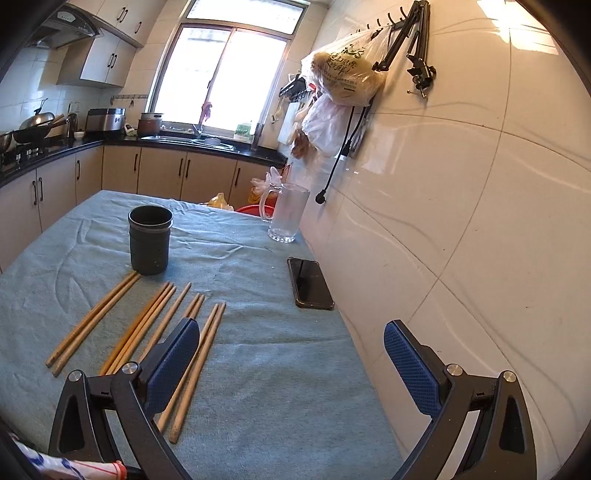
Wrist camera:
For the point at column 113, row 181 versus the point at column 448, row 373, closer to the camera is the point at column 448, row 373.
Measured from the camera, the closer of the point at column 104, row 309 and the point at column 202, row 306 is the point at column 104, row 309.
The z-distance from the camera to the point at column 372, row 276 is 527 mm.
